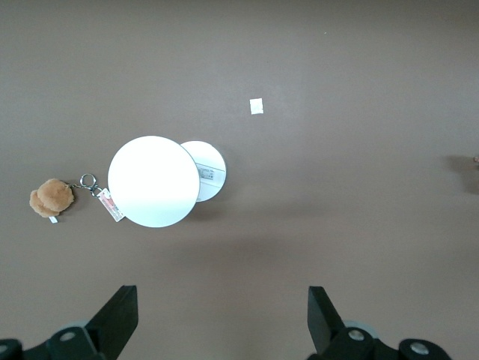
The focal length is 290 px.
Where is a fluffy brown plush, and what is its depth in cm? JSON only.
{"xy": [52, 198], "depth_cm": 55.7}
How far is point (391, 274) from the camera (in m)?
0.63
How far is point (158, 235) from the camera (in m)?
0.61
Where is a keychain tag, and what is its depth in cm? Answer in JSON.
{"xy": [103, 196], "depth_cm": 59.6}
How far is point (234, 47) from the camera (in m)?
0.56
